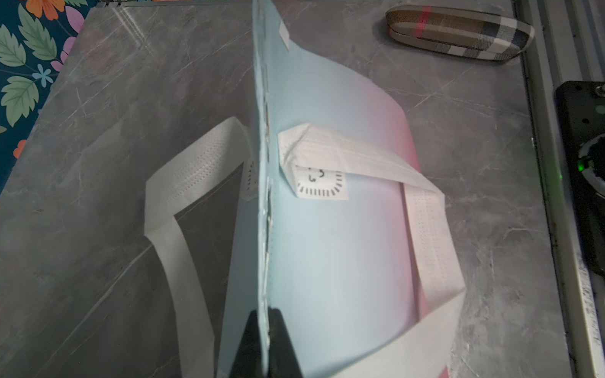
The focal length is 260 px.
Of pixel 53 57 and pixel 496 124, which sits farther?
pixel 53 57

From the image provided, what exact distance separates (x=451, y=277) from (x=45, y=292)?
43.7 cm

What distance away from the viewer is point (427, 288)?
149 mm

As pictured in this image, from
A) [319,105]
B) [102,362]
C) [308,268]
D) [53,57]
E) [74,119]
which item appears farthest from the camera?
[53,57]

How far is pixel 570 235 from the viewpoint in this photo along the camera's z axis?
29.5 cm

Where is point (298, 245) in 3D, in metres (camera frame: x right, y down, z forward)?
(-0.003, 0.021, 0.106)

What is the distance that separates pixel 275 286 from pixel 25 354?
0.393 m

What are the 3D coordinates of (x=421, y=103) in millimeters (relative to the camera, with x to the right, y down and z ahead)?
(151, -104, 352)

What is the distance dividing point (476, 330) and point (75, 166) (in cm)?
53.6

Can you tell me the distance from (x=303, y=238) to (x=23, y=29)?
1.929ft

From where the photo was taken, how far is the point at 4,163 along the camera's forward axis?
0.354 m

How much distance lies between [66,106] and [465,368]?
0.630 metres

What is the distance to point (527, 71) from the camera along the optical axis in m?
0.363

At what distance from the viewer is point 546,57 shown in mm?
365

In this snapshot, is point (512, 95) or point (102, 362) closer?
point (102, 362)

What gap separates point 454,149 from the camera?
0.333 m

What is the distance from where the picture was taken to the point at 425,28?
35.6 centimetres

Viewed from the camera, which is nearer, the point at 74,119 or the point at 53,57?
the point at 74,119

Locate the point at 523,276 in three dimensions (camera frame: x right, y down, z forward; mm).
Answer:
(218, 81, 291)

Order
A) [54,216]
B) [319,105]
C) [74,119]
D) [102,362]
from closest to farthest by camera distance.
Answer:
[319,105] < [102,362] < [54,216] < [74,119]

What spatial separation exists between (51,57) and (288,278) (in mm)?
607

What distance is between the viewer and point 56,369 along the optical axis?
0.866 feet

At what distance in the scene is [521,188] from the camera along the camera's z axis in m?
0.317
